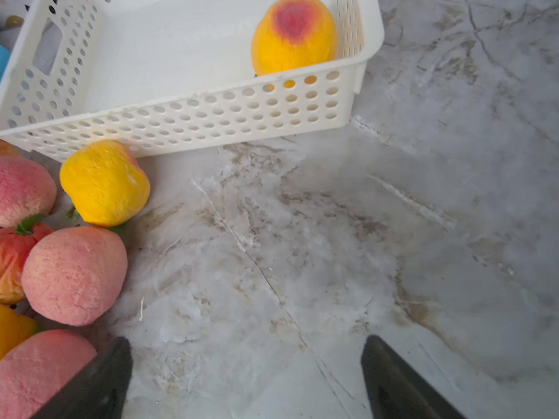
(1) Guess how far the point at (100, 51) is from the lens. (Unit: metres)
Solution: 0.331m
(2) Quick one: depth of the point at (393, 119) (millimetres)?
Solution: 241mm
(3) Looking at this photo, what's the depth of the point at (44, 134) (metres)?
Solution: 0.214m
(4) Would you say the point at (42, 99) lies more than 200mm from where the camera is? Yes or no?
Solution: yes
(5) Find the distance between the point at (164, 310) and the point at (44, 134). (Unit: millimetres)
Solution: 182mm
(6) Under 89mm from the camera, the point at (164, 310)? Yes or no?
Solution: no
